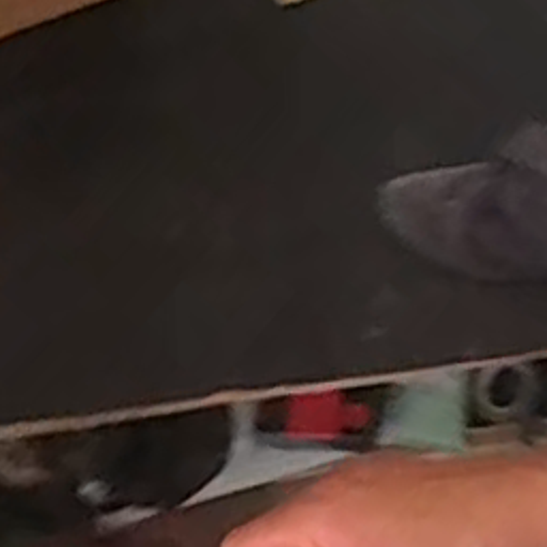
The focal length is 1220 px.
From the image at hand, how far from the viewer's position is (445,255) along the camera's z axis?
72.4cm

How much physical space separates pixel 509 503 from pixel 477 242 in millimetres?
326

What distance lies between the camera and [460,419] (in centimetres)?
116.4

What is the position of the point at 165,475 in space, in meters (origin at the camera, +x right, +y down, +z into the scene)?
(-0.095, 0.178, 1.073)

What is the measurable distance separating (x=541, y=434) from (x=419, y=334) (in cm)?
49.0

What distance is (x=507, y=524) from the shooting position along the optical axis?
0.405 metres

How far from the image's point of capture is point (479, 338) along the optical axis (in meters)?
0.722

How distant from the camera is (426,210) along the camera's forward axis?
0.720 metres

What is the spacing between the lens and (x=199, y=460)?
1.075 m

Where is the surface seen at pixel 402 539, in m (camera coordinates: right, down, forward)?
(0.045, 0.092, 0.417)

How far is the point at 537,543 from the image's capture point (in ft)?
1.318

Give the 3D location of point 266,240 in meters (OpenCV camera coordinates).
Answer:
(-0.004, -0.020, 0.750)

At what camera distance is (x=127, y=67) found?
778 millimetres

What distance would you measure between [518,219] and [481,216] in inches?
0.83

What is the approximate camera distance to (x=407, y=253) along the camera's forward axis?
0.729 meters
